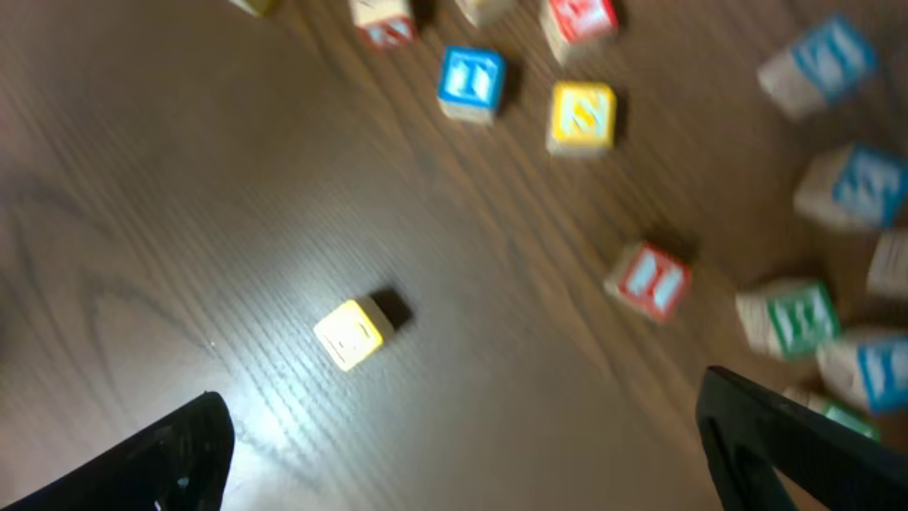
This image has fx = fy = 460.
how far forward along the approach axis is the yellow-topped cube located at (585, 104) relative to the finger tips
Approx. 18.3 centimeters.

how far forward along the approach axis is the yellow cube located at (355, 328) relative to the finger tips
Approx. 14.3 centimeters.

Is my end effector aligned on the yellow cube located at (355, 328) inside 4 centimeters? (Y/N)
N.

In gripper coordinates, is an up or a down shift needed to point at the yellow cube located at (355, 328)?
Down.

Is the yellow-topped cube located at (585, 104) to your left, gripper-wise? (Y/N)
N.

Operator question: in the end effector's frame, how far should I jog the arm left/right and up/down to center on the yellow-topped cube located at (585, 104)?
Right 7.1 centimeters, then up 4.2 centimeters.

